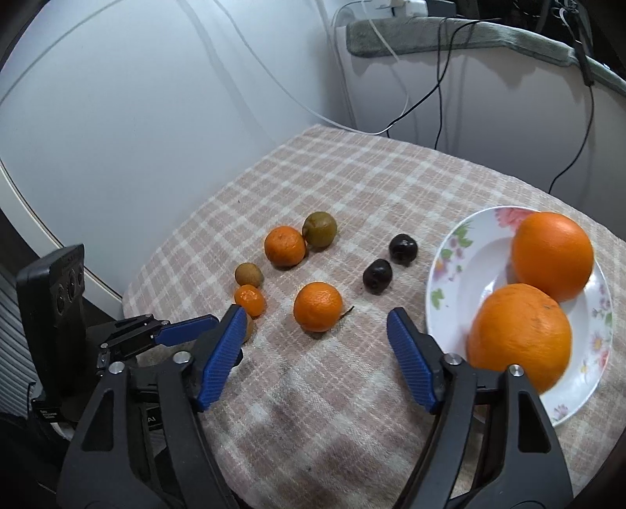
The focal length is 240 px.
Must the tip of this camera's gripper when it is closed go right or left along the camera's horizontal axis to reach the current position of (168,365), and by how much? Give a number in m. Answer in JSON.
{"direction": "left", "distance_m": 0.052}

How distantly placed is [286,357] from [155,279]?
0.736 feet

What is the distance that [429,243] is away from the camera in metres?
0.20

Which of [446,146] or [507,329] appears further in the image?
[446,146]

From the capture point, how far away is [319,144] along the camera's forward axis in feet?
1.24

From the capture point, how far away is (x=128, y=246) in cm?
29.6

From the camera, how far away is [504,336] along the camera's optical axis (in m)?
0.08

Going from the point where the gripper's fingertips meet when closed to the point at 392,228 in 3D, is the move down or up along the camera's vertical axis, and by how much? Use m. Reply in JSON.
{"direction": "up", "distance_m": 0.055}

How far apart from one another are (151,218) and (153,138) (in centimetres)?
12.4

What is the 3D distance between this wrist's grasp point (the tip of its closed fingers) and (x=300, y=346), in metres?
0.06

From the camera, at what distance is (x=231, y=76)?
299 mm

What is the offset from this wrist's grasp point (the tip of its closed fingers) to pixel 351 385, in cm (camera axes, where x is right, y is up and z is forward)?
(2.4, -5.8, 1.5)

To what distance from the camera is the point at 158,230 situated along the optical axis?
325 millimetres

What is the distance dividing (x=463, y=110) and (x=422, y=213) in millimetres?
280

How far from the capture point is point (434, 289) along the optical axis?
0.14m

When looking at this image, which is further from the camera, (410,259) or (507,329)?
(410,259)

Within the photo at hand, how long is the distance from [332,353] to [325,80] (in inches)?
19.97

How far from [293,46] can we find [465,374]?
51.1 cm

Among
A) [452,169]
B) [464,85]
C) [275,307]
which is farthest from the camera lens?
[464,85]

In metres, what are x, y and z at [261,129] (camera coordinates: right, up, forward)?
(-0.095, 0.210, 0.387)

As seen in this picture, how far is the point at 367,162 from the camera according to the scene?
305 millimetres

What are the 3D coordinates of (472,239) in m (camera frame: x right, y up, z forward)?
(0.125, 0.006, 0.161)

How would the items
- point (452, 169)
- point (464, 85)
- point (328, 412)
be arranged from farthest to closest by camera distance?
point (464, 85) > point (452, 169) > point (328, 412)

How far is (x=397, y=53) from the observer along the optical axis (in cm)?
31.3

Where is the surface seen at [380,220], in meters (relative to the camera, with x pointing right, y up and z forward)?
(0.066, 0.027, 0.234)

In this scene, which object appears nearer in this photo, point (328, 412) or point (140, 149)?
point (328, 412)

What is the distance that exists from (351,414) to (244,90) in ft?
1.45
